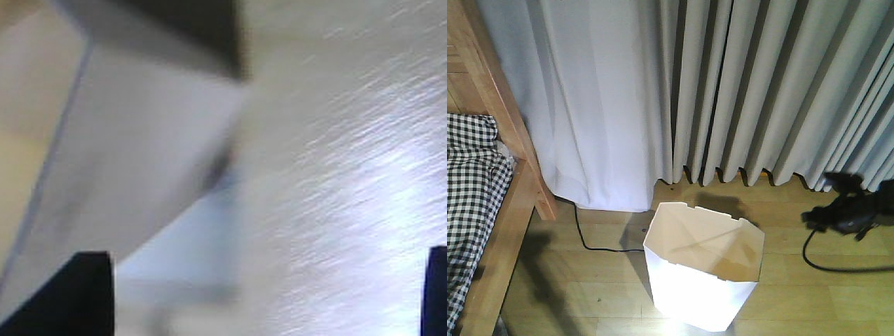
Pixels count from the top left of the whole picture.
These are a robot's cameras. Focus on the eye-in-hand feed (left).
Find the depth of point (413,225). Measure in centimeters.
68.8 cm

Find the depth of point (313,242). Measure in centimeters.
73.2 cm

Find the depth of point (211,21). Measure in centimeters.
75.3 cm

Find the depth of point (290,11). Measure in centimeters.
73.8 cm

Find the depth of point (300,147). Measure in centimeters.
73.6 cm

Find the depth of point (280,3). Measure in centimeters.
73.8 cm

